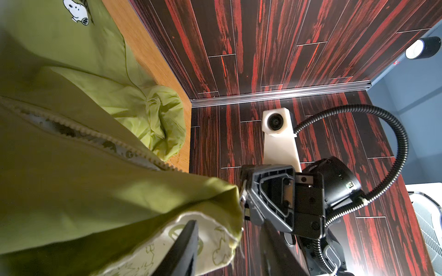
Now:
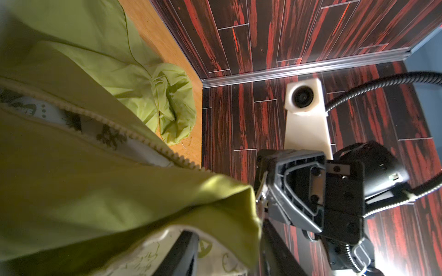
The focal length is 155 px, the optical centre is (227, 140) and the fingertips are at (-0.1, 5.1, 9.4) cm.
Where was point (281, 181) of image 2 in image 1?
[257, 188]
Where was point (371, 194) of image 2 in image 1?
[336, 201]
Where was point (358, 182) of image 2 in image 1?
[319, 189]
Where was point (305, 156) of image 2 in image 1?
[276, 169]
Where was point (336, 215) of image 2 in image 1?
[303, 217]
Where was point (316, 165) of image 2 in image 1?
[286, 176]
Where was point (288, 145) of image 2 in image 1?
[266, 160]
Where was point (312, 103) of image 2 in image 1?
[282, 127]
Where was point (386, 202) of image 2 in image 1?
[347, 207]
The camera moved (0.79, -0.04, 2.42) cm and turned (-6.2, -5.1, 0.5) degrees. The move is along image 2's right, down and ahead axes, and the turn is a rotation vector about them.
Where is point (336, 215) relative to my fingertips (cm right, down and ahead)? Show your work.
Same point in image 1: (303, 217)
Lens distortion: small, but non-square pixels can throw off triangulation
Depth ≈ 13.0 cm
Right of the camera ≈ 9.1 cm
Down from the camera ≈ 5.9 cm
From the fingertips = (right, down, depth) - fingertips = (9.1, 5.9, 13.0) - (-0.1, 5.1, 9.4) = (9.2, 0.8, 3.6) cm
Between the fingers? no
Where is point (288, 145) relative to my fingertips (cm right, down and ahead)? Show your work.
Same point in image 1: (266, 160)
Lens distortion: small
Corrected for the turn = (266, 160) rotated by (6.2, 5.1, -0.5) degrees = (281, 143)
Disparity in x = 281 - 288 = -7 px, too small to triangulate
Depth ≈ 18.4 cm
Right of the camera ≈ 7.1 cm
Down from the camera ≈ 0.4 cm
From the fingertips = (right, down, depth) - fingertips = (7.1, 0.4, 18.4) - (-0.1, 5.1, 9.4) = (7.2, -4.7, 9.0) cm
Between the fingers? no
